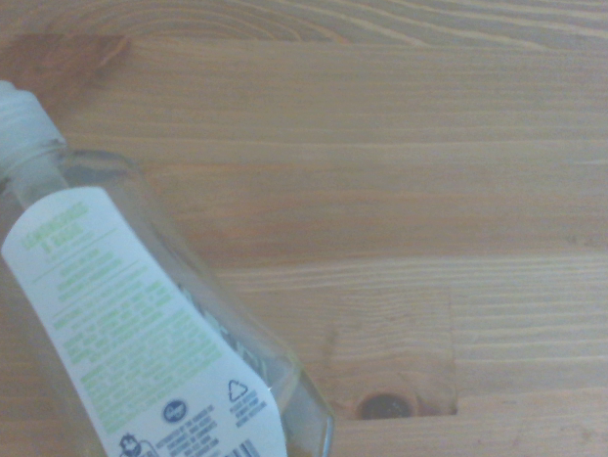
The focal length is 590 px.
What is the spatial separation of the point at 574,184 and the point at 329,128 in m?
0.100

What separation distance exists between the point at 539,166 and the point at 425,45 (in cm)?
6.5

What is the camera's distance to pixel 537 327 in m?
0.227

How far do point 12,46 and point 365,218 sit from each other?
140 mm

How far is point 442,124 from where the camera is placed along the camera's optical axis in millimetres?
231

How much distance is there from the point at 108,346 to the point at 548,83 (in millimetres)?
193

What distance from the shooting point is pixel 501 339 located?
22.4cm

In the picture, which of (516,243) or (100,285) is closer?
(100,285)

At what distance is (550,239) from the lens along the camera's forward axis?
232mm

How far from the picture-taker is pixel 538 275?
0.229m

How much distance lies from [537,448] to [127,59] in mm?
208

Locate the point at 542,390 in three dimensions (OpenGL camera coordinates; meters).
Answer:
(0.089, -0.061, -0.224)

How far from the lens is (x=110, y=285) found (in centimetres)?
16.4

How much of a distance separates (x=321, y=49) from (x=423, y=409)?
0.140 m

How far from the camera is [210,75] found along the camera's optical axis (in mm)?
220

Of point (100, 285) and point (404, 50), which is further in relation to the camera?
point (404, 50)

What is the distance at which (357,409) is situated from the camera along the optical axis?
213 mm

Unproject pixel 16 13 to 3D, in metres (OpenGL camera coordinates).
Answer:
(-0.102, 0.077, -0.213)

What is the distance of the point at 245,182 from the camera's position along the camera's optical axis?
0.713 feet

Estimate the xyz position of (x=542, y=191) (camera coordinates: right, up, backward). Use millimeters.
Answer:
(93, 15, -234)
